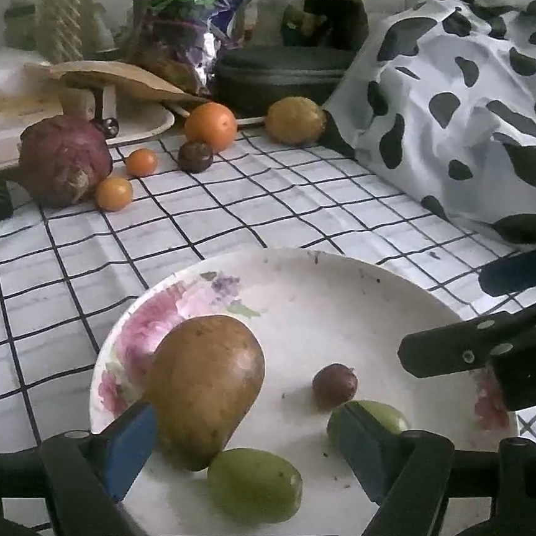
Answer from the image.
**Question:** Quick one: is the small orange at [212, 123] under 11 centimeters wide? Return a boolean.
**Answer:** True

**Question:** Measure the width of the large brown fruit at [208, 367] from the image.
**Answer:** Approximately 4.7 centimeters

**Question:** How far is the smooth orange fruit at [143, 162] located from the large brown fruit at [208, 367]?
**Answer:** Approximately 26.4 centimeters

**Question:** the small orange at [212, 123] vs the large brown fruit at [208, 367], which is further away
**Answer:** The small orange

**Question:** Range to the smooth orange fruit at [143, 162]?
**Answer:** Approximately 39.4 centimeters

